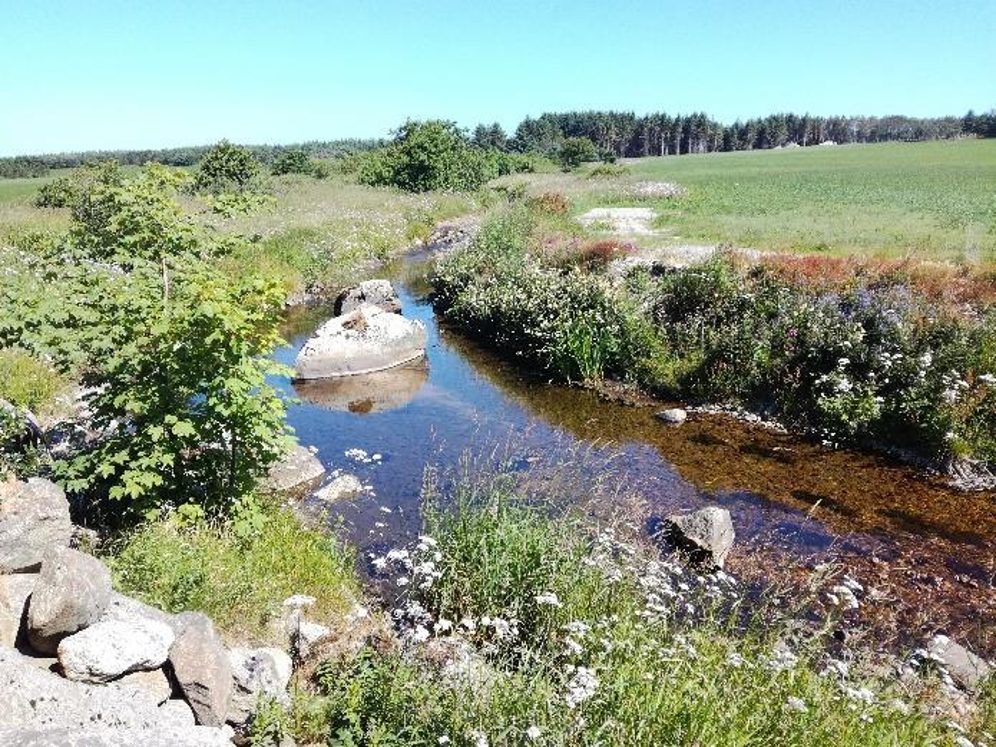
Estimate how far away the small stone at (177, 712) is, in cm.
489.1
